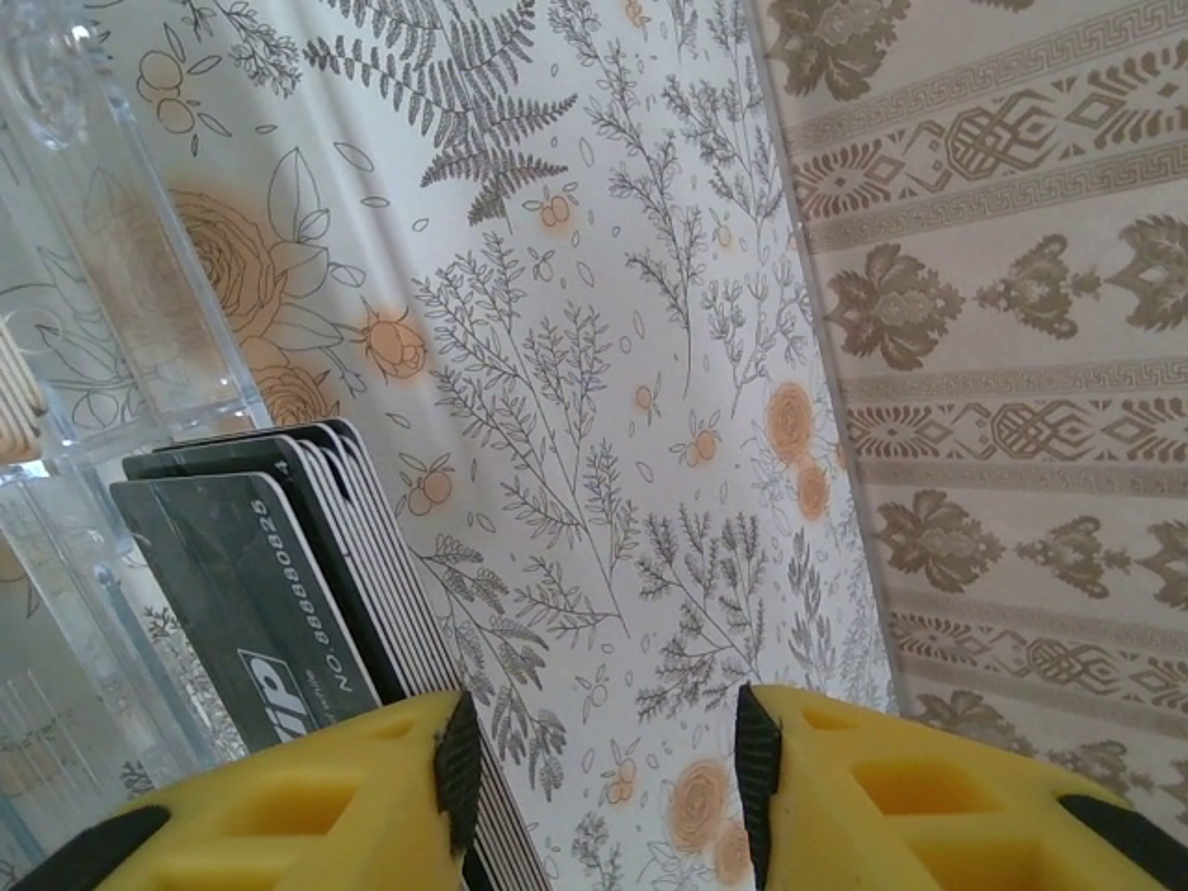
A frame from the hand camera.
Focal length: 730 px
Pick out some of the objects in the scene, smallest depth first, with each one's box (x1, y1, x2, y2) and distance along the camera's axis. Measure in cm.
1. black plastic card: [123, 436, 407, 704], 8.4 cm
2. black plastic card: [111, 473, 379, 752], 9.3 cm

